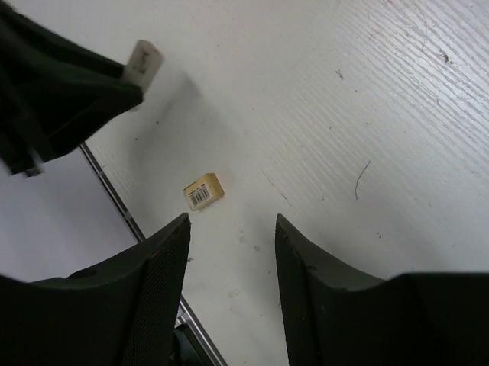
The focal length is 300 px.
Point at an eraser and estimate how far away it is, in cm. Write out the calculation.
Location: (143, 62)
Edge pixels: (130, 58), (156, 72)
Apparent span = sqrt((156 - 130)^2 + (72 - 58)^2) = 30 px
Actual span: about 2.1 cm
Distance = focal length * actual span / apparent span = 300 * 2.1 / 30 = 21.0 cm
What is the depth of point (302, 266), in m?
0.08
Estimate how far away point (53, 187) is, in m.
0.40
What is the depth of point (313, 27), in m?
0.21
